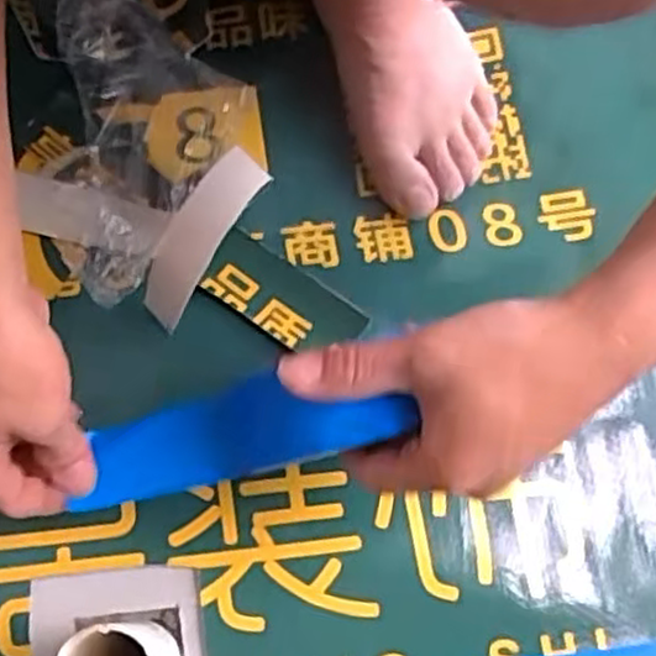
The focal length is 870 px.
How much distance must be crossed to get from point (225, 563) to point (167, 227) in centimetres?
19.8

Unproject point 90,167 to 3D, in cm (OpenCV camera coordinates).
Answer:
(-15.6, -10.5, 55.5)

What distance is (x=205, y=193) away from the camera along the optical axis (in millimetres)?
499

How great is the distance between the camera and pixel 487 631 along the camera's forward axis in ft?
1.67

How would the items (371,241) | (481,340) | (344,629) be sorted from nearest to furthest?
(481,340)
(344,629)
(371,241)

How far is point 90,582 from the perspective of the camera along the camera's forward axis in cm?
48.5

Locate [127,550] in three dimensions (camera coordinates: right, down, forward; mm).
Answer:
(-117, 129, 493)

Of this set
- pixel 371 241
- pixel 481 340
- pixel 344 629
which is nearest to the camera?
pixel 481 340

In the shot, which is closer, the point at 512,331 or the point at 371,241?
the point at 512,331

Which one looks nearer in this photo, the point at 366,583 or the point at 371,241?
the point at 366,583

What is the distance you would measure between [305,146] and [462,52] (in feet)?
0.39

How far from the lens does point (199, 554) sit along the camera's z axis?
1.632 feet

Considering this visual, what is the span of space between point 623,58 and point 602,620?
0.36 metres

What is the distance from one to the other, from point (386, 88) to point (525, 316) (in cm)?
24.3

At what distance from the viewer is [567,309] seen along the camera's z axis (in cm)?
36.8

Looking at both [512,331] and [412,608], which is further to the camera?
[412,608]

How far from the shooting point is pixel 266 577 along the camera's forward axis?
0.50 meters

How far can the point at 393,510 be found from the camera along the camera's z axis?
520 millimetres

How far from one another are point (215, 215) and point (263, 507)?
17.4 centimetres

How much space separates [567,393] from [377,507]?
0.18 meters

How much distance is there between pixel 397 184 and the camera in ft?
1.85

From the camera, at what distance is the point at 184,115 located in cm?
58.2

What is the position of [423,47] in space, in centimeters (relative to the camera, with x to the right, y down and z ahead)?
(5.9, -17.9, 57.2)
